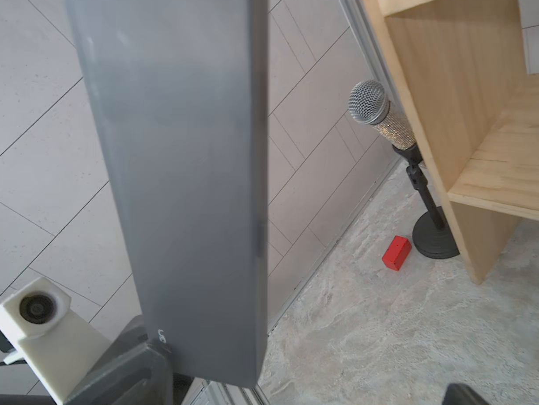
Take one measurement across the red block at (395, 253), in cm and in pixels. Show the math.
Actual size ≈ 6.5 cm
Opposite edges: (388, 267), (405, 237)
Size in the image = √((405 − 388)² + (267 − 237)²) = 34 px
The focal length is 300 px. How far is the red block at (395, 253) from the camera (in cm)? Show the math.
Distance from the camera = focal length × actual size ÷ size in the image = 300 × 6.5 ÷ 34 = 57.4 cm
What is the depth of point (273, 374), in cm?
63.2
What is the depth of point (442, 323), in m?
0.490
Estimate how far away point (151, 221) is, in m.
0.144
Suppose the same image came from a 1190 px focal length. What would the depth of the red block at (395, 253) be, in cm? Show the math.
Distance from the camera = focal length × actual size ÷ size in the image = 1190 × 6.5 ÷ 34 = 227.5 cm
